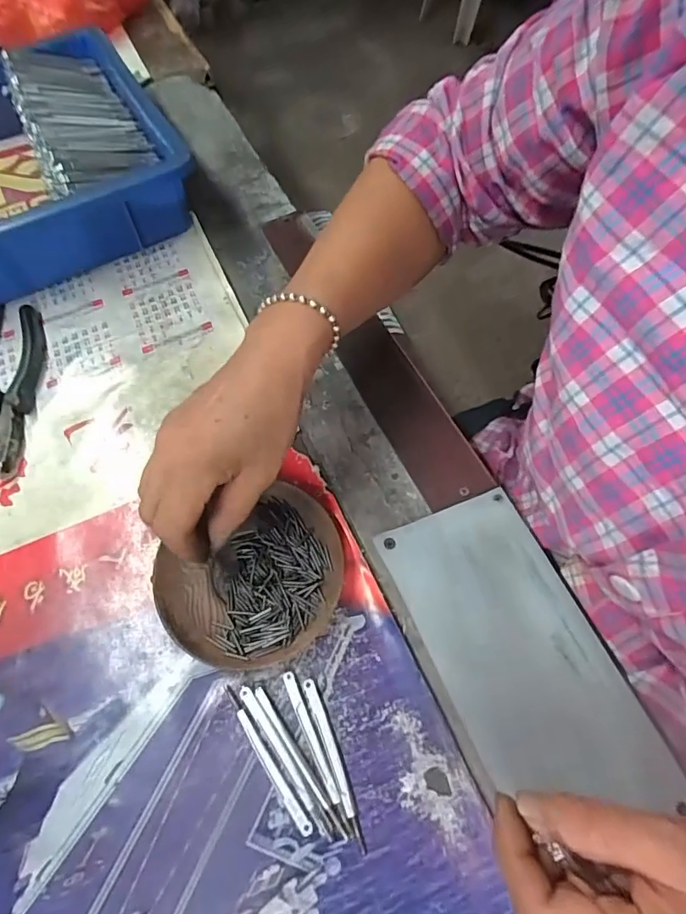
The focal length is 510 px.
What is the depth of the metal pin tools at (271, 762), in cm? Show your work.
Endpoints: (227, 688), (311, 835)
True size ≈ 9.6 cm
Apparent size = √((311 - 227)² + (835 - 688)²) = 169 px
Distance = focal length × true size / apparent size = 510 × 9.6 / 169 = 29.0 cm
